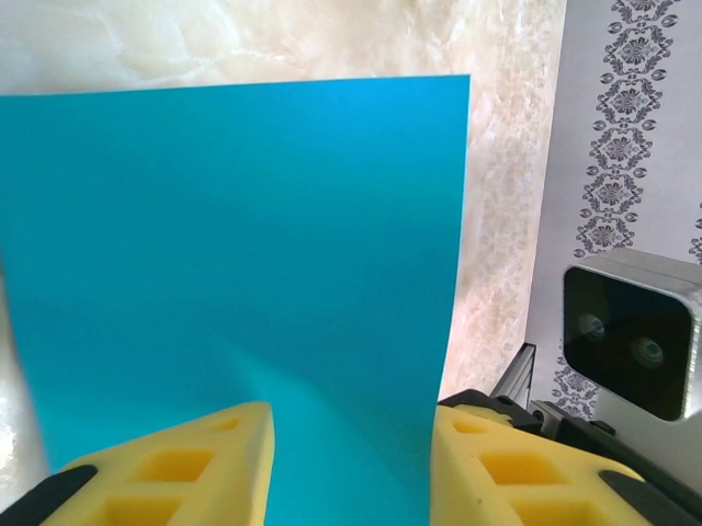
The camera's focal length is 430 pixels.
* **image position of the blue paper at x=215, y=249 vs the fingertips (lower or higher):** higher
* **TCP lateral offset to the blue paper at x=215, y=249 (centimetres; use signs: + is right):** -3.4
